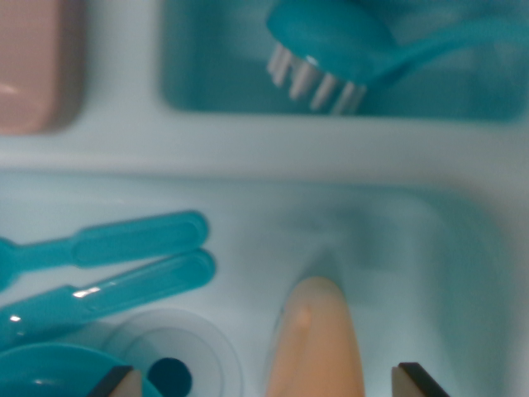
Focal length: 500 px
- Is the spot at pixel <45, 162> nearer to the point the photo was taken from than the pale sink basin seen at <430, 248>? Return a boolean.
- true
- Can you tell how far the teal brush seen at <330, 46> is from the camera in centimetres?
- ~13.0 cm
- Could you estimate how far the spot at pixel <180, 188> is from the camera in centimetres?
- ~18.8 cm
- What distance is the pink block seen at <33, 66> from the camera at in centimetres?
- ~11.1 cm
